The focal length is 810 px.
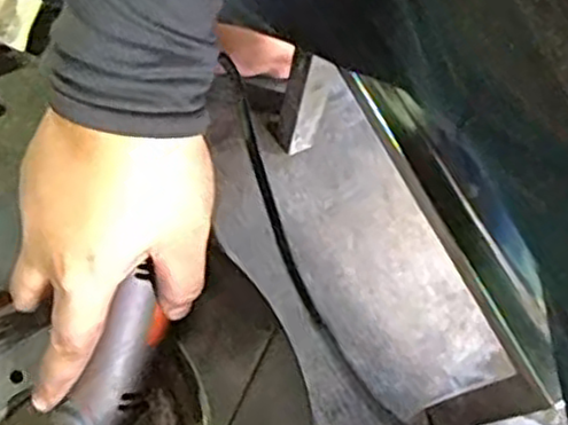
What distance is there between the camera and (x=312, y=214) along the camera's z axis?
0.727 meters

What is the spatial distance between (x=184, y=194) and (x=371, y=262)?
0.416 metres

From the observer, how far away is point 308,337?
0.683 meters

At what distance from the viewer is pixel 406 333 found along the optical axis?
0.699m

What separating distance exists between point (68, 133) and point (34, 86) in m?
0.186

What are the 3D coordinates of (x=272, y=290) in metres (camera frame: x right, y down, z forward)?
(-0.010, 0.066, 0.692)

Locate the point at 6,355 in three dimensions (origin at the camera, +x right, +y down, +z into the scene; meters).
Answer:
(-0.147, 0.076, 0.419)

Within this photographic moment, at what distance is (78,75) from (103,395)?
0.468 feet

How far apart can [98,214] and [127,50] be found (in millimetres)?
62

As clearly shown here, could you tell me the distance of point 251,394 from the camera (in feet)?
1.278

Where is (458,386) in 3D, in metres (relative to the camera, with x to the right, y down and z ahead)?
(0.142, 0.144, 0.683)

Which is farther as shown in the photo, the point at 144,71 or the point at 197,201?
the point at 197,201

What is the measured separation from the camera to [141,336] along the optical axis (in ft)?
1.171

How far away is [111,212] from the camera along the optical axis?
30.5 cm

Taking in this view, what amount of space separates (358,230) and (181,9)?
0.453 meters

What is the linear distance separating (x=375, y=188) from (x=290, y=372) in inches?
14.52

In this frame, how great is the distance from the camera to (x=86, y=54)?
297 mm

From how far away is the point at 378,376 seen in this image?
0.682 m

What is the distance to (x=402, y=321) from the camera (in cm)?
70.3
